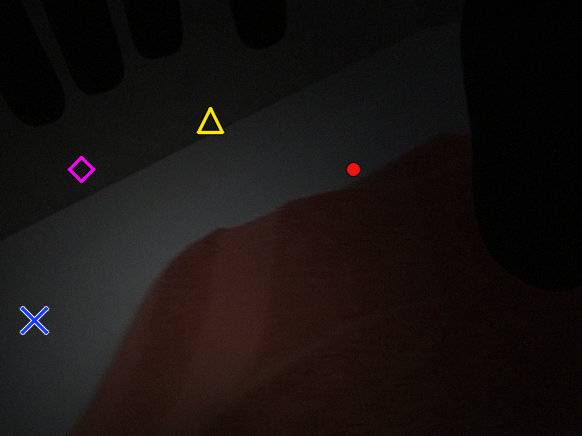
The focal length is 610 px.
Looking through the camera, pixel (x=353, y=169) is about 18 inches away.
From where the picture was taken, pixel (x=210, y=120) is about 29 inches away.
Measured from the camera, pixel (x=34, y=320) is 15 inches away.
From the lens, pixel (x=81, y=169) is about 26 inches away.
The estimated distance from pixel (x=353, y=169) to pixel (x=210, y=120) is 13 inches.
